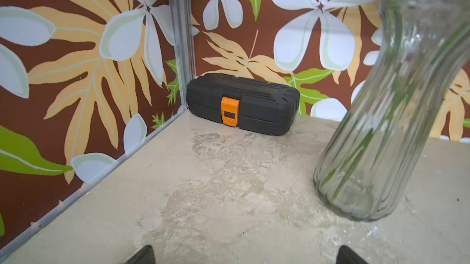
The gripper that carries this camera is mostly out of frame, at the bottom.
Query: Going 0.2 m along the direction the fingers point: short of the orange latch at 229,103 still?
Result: Yes
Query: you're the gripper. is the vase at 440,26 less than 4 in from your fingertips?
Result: No
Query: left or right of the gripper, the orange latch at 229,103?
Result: It's left for the orange latch at 229,103.
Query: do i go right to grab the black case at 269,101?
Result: Yes
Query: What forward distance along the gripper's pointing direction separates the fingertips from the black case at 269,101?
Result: Around 29.5 cm forward.
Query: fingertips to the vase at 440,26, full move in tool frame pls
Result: It's 13.3 cm right, 10.4 cm up and 8.5 cm forward in the gripper's frame.
